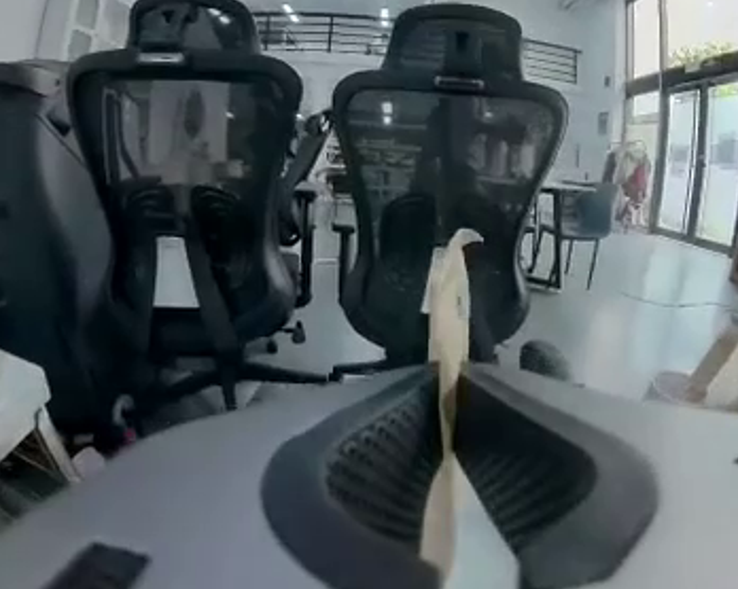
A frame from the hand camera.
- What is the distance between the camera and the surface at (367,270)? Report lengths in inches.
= 31.9
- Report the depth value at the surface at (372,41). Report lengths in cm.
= 453.1
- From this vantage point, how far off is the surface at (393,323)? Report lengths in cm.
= 78.0
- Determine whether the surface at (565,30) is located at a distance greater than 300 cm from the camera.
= Yes
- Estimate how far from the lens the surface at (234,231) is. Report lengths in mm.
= 736
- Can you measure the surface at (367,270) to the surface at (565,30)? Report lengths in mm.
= 6806
